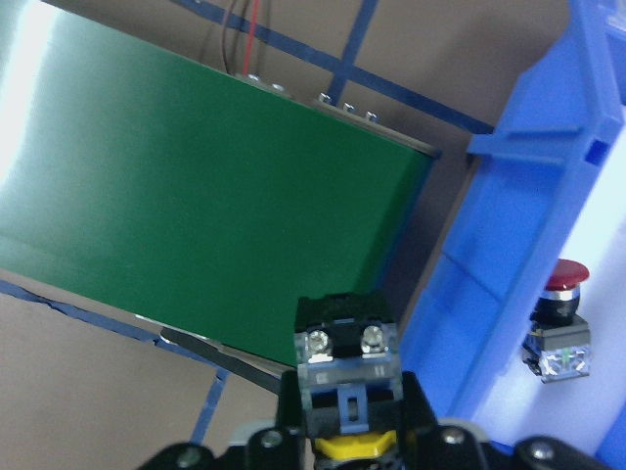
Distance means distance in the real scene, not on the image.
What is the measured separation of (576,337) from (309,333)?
0.242 metres

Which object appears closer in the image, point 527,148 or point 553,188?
point 553,188

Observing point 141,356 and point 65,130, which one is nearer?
point 65,130

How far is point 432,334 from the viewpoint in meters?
0.300

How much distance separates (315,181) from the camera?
0.852 ft

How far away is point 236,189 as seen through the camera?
0.852 feet

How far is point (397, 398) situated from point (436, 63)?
0.836ft

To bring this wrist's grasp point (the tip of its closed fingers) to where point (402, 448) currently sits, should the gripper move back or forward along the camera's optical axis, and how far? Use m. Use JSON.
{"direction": "back", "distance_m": 0.026}

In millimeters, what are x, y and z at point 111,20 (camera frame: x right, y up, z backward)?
(-137, 144, -304)

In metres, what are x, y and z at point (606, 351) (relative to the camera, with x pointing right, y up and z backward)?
(0.218, -0.087, -0.339)

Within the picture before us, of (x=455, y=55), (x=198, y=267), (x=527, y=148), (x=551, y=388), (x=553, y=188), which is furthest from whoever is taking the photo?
(x=551, y=388)

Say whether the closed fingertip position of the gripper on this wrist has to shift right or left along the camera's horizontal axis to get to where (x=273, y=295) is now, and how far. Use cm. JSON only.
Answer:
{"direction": "left", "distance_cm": 3.7}

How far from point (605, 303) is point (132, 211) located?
0.330m

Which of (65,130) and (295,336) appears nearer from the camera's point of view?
(295,336)

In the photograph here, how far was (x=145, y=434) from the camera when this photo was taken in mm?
370

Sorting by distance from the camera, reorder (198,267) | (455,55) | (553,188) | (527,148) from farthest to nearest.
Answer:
(455,55) → (198,267) → (527,148) → (553,188)

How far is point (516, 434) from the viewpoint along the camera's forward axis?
1.145ft

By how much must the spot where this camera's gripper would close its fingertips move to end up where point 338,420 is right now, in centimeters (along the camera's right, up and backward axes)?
(-0.5, 0.2, 2.4)

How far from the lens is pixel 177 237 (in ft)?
0.867

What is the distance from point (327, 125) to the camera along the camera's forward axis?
0.831ft

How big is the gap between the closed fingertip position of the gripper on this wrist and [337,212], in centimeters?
12.5

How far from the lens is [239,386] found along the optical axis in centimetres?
36.5

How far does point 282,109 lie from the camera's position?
0.251 m

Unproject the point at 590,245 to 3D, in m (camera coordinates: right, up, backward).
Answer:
(0.195, -0.007, -0.321)

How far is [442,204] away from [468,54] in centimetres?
10.6

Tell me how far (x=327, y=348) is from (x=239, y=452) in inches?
1.55

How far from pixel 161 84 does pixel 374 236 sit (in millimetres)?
145
